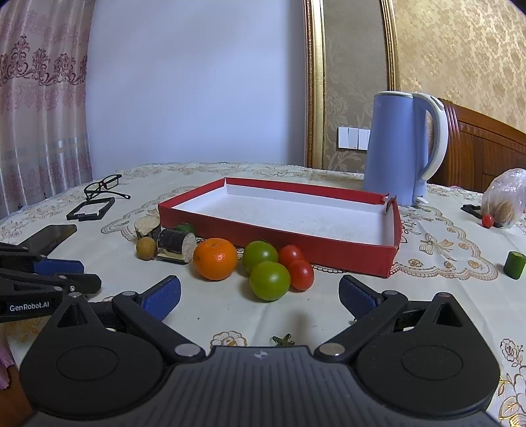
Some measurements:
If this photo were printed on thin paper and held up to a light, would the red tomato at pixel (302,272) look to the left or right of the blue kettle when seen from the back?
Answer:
right
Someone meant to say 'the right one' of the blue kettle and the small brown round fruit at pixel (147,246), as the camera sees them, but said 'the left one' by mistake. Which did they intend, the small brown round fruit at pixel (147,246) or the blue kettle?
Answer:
the blue kettle
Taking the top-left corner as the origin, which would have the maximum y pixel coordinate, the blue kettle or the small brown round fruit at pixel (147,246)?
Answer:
the small brown round fruit
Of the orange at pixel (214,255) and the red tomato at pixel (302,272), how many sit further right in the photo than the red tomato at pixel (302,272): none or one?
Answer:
none
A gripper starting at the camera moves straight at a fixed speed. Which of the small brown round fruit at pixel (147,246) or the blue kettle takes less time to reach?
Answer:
the small brown round fruit
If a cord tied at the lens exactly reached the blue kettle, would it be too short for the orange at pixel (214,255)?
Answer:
no
